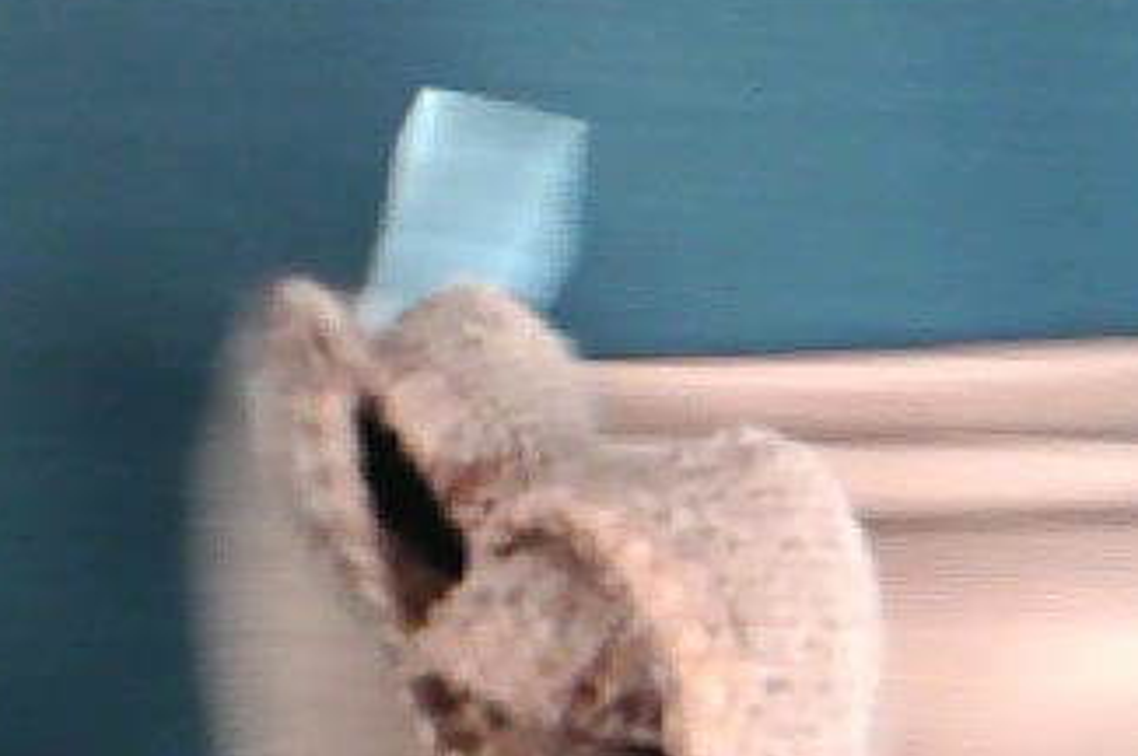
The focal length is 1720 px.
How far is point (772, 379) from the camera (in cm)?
25.8
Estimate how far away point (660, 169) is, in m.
0.257
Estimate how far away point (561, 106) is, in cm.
25.2
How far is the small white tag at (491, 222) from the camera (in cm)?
24.1
